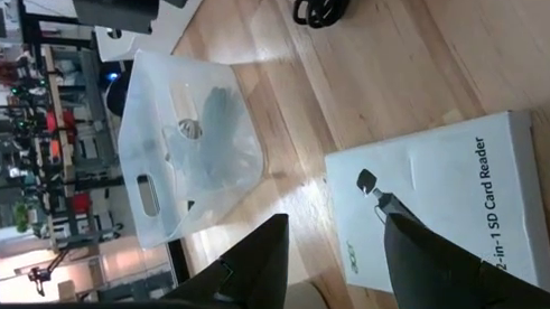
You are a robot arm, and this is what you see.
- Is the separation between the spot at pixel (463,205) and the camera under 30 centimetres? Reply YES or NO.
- YES
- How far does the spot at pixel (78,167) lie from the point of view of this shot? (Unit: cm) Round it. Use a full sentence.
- Seen from the camera, the spot at pixel (78,167) lies at a depth of 350 centimetres.
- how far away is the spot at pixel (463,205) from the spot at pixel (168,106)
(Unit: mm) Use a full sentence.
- From the spot at pixel (168,106) to the spot at pixel (463,205) it is 234 millimetres.
